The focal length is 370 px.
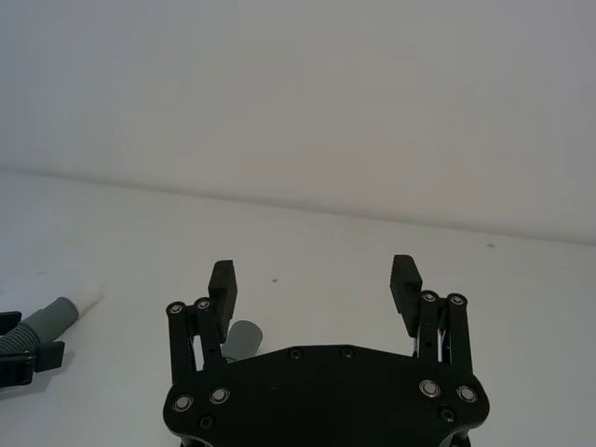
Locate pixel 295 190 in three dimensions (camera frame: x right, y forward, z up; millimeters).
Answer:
(-6, 531, 47)

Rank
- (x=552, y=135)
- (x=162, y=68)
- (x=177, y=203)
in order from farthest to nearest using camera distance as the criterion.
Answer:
(x=177, y=203) > (x=162, y=68) > (x=552, y=135)

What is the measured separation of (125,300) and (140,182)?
0.260 m

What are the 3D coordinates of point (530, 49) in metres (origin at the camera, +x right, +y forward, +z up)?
(0.239, 0.376, 0.180)

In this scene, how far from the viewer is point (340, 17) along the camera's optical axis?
0.400 m

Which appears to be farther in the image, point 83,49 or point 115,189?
point 115,189

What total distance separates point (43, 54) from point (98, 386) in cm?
45.3

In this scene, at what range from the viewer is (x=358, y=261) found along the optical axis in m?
0.436

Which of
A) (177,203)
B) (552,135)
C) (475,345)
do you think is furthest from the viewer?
(177,203)

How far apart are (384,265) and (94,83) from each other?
46.0cm

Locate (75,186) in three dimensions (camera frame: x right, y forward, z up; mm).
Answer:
(-355, 575, 57)

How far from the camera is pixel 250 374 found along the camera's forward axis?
0.114 metres

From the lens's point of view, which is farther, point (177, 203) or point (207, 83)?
point (177, 203)

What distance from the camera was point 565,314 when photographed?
1.109ft

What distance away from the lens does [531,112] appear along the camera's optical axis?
1.317 feet

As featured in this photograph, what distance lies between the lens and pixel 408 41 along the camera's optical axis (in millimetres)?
400

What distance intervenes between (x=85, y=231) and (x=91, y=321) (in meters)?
0.177

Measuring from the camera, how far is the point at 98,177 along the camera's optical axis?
1.945ft

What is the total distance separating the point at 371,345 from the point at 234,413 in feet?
0.764

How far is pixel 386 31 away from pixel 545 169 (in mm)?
244

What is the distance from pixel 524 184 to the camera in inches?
17.29

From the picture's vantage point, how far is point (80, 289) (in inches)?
15.56
